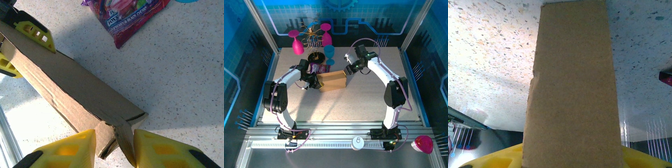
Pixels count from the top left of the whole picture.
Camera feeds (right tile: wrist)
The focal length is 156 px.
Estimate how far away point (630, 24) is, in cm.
10.9
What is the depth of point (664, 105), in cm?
25.9
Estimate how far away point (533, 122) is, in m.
0.069
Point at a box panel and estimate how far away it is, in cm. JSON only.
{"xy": [571, 95], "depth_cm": 7.1}
